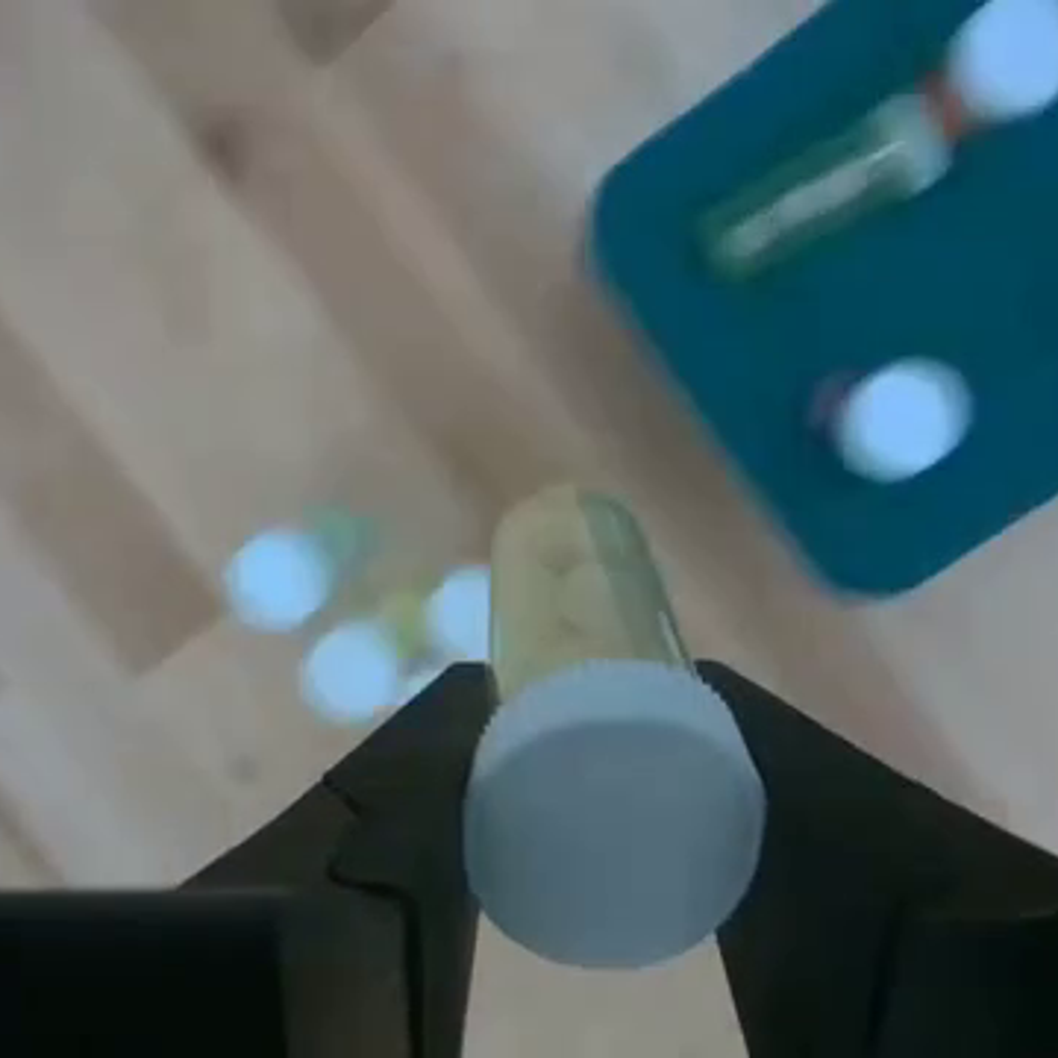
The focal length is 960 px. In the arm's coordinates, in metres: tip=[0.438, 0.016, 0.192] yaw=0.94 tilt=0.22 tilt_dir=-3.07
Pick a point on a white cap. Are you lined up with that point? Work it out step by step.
White cap: at (606, 809)
Where the gripper would land: (591, 697)
Gap right in the picture ≈ 0.002 m
Gap up in the picture ≈ 0.002 m
Picture right, in the arm's axes = (cos(yaw), sin(yaw)) = (cos(0.94), sin(0.94)) = (0.590, 0.808)
Picture up, in the arm's axes = (-sin(yaw), cos(yaw)) = (-0.808, 0.590)
Move = gap right × picture right + gap up × picture up = 0.002 × (0.590, 0.808) + 0.002 × (-0.808, 0.590) = (0.000, 0.003) m
Target = tip + move = (0.438, 0.016) + (0.000, 0.003) = (0.438, 0.019) m
Length of the move = √(0.000² + 0.003²) = 0.003 m
Lined up (within 0.02 m)? 0.003 < 0.02, so yes
